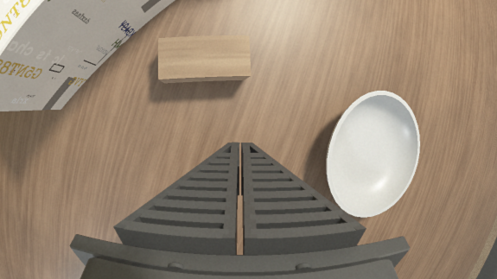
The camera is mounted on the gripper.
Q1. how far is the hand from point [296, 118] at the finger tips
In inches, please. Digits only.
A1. 2.4

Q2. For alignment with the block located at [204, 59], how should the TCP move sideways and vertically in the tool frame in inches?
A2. left: 0.8, up: 1.7

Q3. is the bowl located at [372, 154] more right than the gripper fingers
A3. Yep

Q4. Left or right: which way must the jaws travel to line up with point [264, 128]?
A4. right

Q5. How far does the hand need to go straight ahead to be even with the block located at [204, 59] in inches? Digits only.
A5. 1.2

